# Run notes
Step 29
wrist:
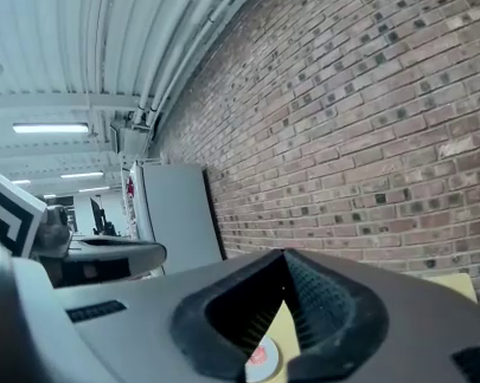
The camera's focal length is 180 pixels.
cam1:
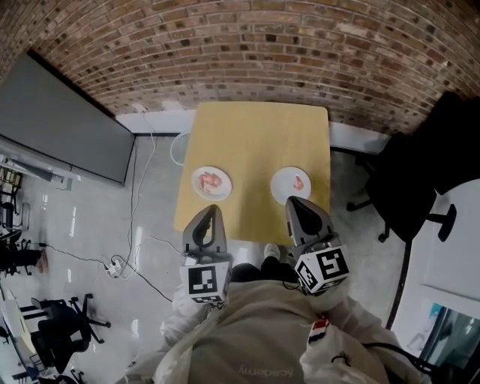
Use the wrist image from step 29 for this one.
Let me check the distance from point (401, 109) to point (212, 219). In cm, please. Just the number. 165.7
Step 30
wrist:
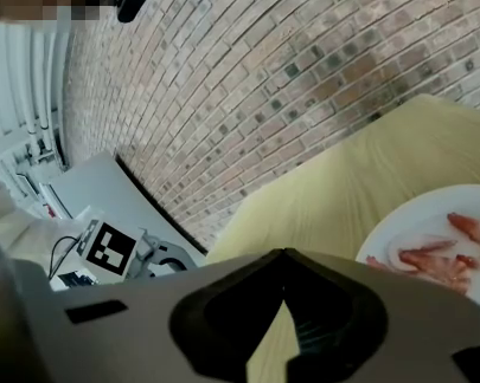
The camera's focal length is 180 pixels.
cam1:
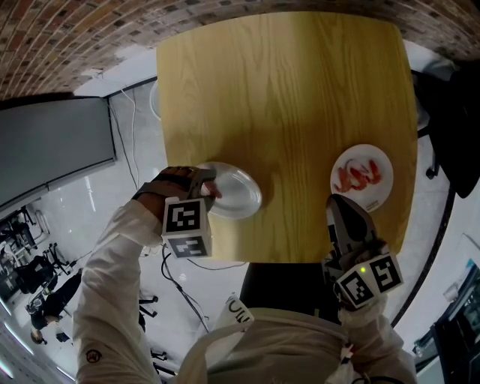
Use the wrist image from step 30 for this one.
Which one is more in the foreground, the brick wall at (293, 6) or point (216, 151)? brick wall at (293, 6)
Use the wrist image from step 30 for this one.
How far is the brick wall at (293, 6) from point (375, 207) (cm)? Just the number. 61.2
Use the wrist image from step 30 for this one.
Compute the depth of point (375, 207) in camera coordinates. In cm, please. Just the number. 16.9
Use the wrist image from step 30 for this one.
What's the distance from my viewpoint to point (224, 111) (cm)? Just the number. 69.4
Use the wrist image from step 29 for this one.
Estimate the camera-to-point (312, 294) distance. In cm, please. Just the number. 7.5
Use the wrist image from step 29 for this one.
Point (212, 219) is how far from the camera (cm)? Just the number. 174.9
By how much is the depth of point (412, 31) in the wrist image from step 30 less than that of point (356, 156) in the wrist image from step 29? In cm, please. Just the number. 37.8
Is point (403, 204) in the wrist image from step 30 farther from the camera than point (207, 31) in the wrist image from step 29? No.
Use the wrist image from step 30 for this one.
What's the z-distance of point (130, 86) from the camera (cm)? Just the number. 86.2
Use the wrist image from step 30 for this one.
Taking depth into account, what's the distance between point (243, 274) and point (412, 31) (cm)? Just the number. 69.3
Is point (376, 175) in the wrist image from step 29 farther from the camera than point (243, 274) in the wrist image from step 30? Yes.
